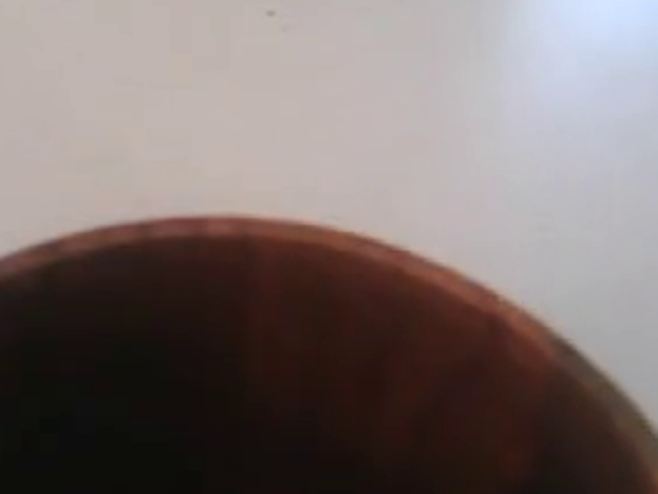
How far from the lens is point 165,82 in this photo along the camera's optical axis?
0.27 meters

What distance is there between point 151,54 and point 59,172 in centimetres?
5.0

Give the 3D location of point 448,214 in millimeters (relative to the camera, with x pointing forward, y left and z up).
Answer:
(243, -25, 7)

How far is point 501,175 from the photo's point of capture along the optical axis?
25.4 cm

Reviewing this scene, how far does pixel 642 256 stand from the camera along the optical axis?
238 mm

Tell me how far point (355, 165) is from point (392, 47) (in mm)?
49

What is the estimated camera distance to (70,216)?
9.18 inches

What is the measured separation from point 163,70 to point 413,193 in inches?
2.81

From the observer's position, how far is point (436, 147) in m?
0.26

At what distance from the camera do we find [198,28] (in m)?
0.29

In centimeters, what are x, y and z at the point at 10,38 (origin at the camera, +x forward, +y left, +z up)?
(28.0, 8.0, 5.3)

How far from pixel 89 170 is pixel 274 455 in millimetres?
143

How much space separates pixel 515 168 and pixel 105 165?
0.09 metres

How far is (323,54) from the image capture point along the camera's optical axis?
0.932 feet

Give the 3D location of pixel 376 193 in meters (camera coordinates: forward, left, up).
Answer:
(0.247, -0.010, 0.011)

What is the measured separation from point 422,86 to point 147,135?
0.224 ft

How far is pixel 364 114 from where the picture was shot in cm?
26.7

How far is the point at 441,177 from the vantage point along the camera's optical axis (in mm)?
252
